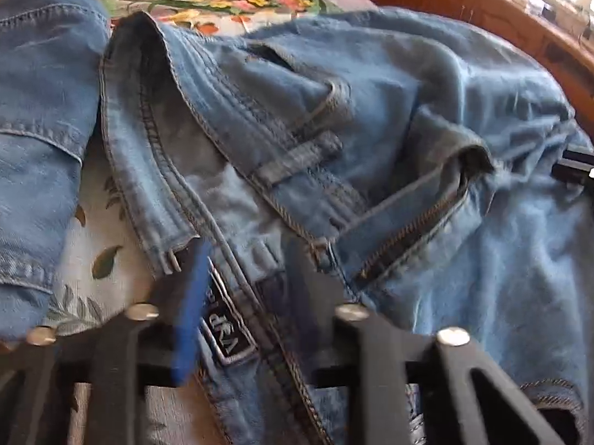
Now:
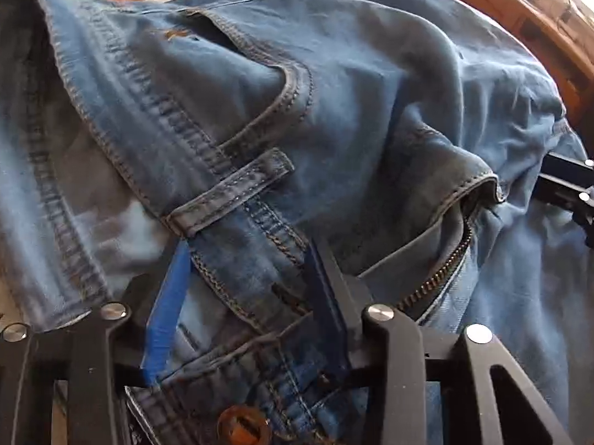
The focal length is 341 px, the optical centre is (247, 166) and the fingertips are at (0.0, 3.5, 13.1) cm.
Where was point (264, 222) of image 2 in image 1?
[321, 179]
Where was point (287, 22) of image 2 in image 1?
[330, 51]
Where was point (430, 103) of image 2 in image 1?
[439, 103]
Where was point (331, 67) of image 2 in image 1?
[364, 81]
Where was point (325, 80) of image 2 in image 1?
[360, 89]
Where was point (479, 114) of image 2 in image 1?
[481, 110]
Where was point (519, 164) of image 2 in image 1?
[519, 147]
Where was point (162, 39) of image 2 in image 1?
[243, 61]
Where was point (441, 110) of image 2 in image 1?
[449, 108]
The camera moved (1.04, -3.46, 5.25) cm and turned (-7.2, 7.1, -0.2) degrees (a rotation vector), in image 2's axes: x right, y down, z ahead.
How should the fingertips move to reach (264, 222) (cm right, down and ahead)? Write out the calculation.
In image 1: (321, 179)
Lens distortion: small
With the camera's turn undone = (321, 179) rotated by (7.2, -7.1, 0.2) degrees = (278, 136)
Shift in y = 136 - 222 = -86 px
Pixels from centre = 136 - 166 = -30 px
Depth = (focal length * move down - pixels from centre * move ahead) / shift = (341 * (-3.46) - (-30) * 5.25) / (-86) = (-1179.86 - (-157.5)) / (-86) = -1022.36 / (-86) = 11.9 cm
Right of the camera = (x - centre x) * depth / focal length = (264 - 247) * 11.9 / 341 = 0.6 cm
Down from the camera = (y - centre y) * depth / focal length = (222 - 166) * 11.9 / 341 = 2.0 cm
Offset = (right, down, depth) - fingertips = (0.6, 2.0, 11.9) - (0.0, 3.5, 13.1) = (0.6, -1.5, -1.2) cm
Would closing now pinch that exact spot? maybe
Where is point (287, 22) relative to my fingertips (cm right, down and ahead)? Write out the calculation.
In image 1: (330, 51)
Lens distortion: small
With the camera's turn undone = (330, 51) rotated by (7.2, -7.1, 0.2) degrees = (290, 4)
Shift in y = 4 - 22 = -18 px
Pixels from centre = 4 - 166 = -162 px
Depth = (focal length * move down - pixels from centre * move ahead) / shift = (341 * (-3.46) - (-162) * 5.25) / (-18) = (-1179.86 - (-850.5)) / (-18) = -329.36 / (-18) = 18.3 cm
Right of the camera ~ 2.3 cm
Down from the camera ~ -8.3 cm
Offset = (right, down, depth) - fingertips = (2.3, -8.3, 18.3) - (0.0, 3.5, 13.1) = (2.3, -11.8, 5.2) cm
Would closing now pinch that exact spot? no
